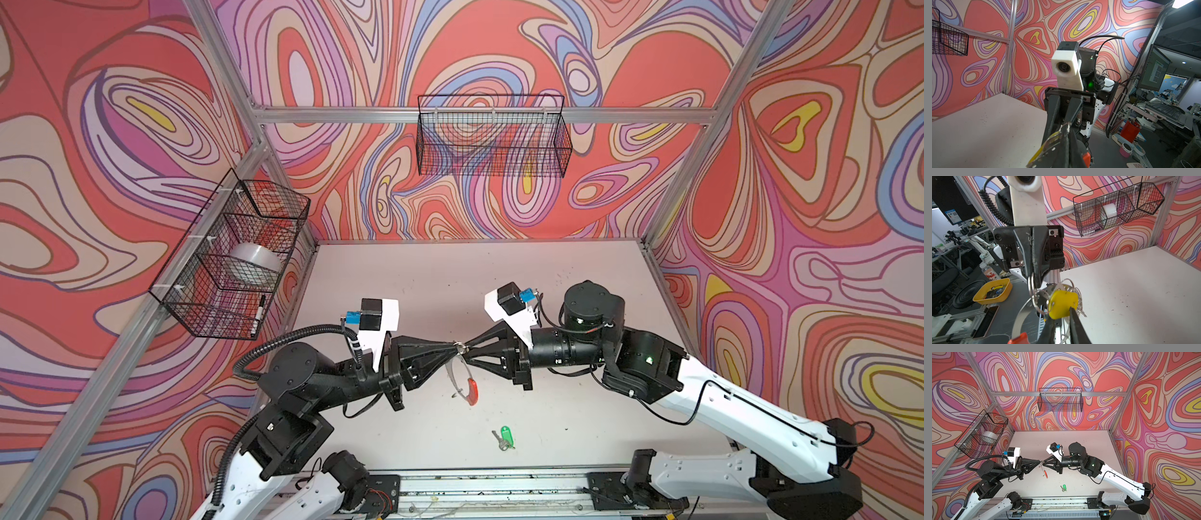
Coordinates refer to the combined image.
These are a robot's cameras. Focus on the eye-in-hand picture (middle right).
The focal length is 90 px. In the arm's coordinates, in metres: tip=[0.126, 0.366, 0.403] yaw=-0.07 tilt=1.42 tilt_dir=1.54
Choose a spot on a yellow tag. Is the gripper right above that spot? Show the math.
Yellow tag: pixel (1062, 303)
Where the gripper would land: (1059, 313)
Error right in the picture ≈ 0.007 m
Error up in the picture ≈ 0.000 m
Picture right, in the arm's axes = (cos(yaw), sin(yaw)) = (cos(-0.07), sin(-0.07)) = (0.998, -0.070)
Picture up, in the arm's axes = (-sin(yaw), cos(yaw)) = (0.070, 0.998)
Move = error right · picture right + error up · picture up = 0.007 · (0.998, -0.070) + 0.000 · (0.070, 0.998) = (0.007, 0.000) m
New position = tip + move = (0.126, 0.366) + (0.007, 0.000) = (0.133, 0.366) m
Distance to move = √(0.007² + 0.000²) = 0.007 m
Lined up (within 0.02 m)? 0.007 < 0.02, so yes
